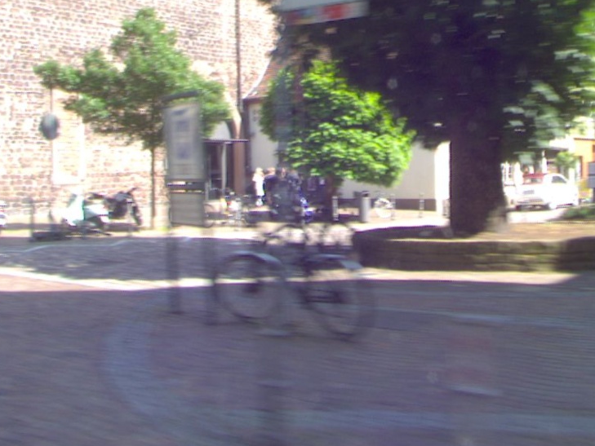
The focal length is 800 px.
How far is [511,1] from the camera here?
1009 cm

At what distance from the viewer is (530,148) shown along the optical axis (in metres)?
12.3

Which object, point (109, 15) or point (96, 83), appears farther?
point (109, 15)

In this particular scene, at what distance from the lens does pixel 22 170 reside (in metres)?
29.7

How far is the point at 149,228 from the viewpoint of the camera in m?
23.0

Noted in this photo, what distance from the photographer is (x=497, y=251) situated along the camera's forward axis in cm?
1086

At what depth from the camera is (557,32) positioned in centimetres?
1290

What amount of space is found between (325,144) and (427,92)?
47.8 ft

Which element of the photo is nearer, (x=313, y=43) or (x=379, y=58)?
(x=313, y=43)

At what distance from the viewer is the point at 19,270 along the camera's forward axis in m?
12.4

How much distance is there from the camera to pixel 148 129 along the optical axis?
73.9 ft

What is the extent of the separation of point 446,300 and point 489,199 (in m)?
4.74

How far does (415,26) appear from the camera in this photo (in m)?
11.2

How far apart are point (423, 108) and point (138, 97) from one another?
10.8 meters

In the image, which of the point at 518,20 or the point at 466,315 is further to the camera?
the point at 518,20

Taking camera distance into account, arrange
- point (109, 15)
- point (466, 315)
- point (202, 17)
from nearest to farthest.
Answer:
point (466, 315)
point (109, 15)
point (202, 17)

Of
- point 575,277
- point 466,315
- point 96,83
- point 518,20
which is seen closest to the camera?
point 466,315

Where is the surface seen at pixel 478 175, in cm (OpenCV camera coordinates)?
(298, -75, 1300)

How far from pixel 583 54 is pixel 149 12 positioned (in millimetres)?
14597

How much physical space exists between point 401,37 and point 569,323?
18.1 feet

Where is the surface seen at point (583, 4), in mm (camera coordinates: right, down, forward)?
(4223, -3100, 11534)

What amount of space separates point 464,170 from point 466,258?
2446 millimetres

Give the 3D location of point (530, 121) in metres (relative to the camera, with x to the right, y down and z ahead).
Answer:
(3.63, -1.51, 12.27)
